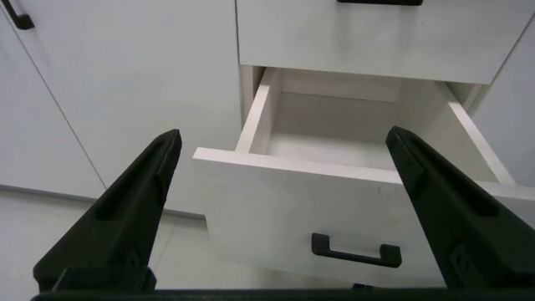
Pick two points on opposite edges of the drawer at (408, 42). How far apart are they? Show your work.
True span ≈ 36.6 cm
Endpoints: (239, 42), (515, 42)
Span in pixels = 515 - 239 = 276 px
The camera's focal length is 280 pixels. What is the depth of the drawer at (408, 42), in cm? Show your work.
Distance = focal length * true span / span in pixels = 280 * 36.6 / 276 = 37.1 cm
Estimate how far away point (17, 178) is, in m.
0.735
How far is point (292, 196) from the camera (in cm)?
28.7
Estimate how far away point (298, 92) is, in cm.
67.2
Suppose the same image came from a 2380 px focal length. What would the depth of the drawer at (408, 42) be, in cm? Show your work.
Distance = focal length * true span / span in pixels = 2380 * 36.6 / 276 = 315.6 cm
